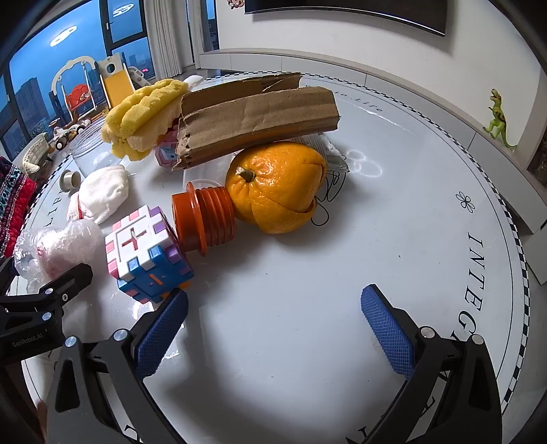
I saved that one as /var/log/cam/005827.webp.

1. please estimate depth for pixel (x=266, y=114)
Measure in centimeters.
10.0 cm.
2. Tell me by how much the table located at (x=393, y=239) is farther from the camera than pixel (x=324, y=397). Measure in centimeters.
Estimated 5.3 cm.
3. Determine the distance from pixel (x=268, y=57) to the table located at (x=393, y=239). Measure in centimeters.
Looks like 157.8 cm.
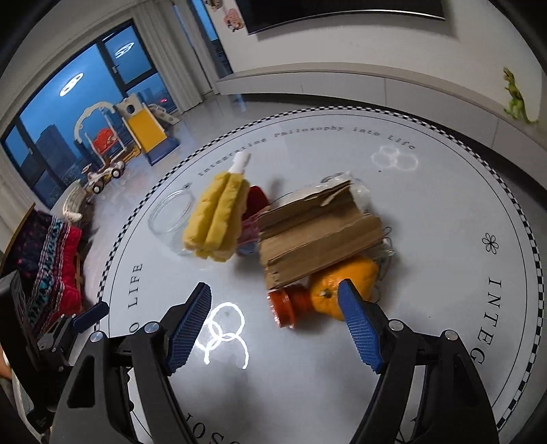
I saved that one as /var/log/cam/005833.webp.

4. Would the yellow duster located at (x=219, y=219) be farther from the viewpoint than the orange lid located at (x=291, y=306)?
Yes.
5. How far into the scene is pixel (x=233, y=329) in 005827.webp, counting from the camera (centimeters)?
The camera is 9.9 cm from pixel (x=233, y=329) in 005827.webp.
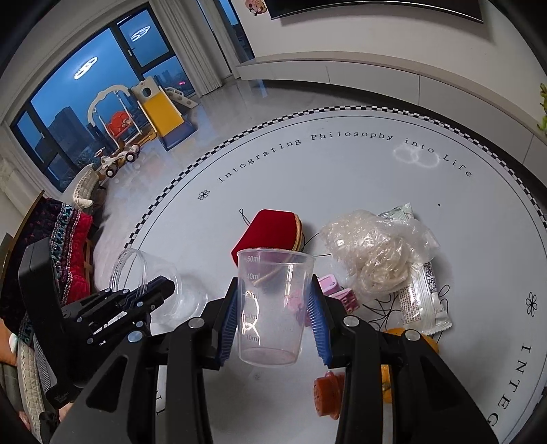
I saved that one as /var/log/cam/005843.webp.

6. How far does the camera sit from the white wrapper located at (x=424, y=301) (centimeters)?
Depth: 13.1 cm.
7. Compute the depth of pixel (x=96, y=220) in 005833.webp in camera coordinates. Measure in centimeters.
It's about 144.9 cm away.
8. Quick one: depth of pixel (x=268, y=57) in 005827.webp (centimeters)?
About 110.7 cm from the camera.
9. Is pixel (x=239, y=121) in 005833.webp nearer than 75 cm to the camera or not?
No.
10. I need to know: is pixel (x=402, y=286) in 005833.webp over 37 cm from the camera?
No.
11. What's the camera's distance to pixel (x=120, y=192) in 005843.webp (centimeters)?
Somewhere near 153.9 cm.
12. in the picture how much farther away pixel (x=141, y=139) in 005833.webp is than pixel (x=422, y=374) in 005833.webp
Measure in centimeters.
My estimate is 172.6 cm.
